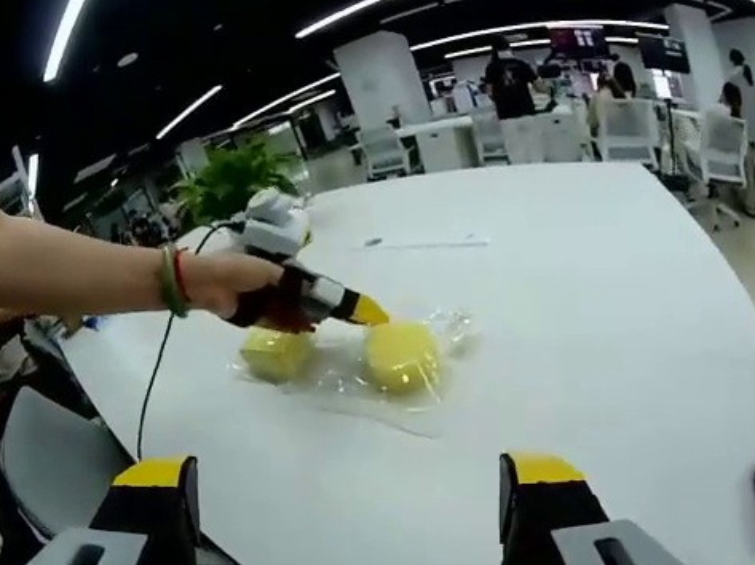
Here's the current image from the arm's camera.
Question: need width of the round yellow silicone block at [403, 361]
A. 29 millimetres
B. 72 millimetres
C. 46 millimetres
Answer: B. 72 millimetres

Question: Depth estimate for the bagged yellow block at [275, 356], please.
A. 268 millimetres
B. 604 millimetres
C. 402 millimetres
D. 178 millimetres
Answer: C. 402 millimetres

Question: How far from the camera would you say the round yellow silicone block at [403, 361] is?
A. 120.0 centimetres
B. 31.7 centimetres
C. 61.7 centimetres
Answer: B. 31.7 centimetres

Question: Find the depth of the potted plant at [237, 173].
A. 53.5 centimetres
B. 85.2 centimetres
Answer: B. 85.2 centimetres

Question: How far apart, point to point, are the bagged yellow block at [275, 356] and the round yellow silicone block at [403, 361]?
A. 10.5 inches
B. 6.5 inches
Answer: B. 6.5 inches

